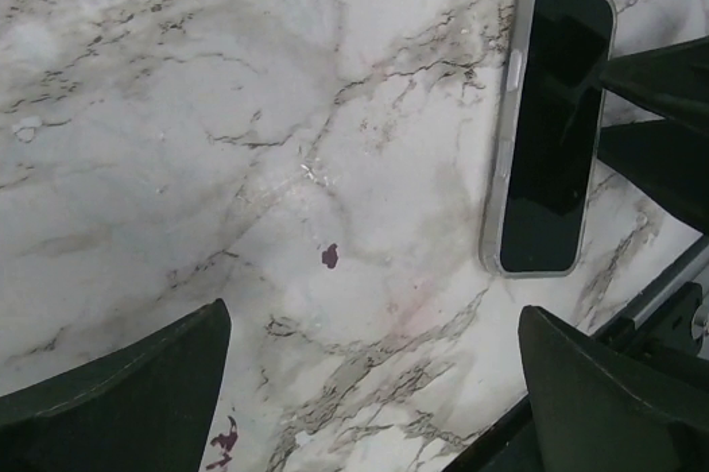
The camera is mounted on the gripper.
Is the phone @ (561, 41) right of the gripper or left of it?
right
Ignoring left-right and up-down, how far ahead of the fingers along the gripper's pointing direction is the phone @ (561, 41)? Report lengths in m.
0.162
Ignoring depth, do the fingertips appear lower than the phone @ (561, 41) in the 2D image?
yes
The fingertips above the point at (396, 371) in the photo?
yes
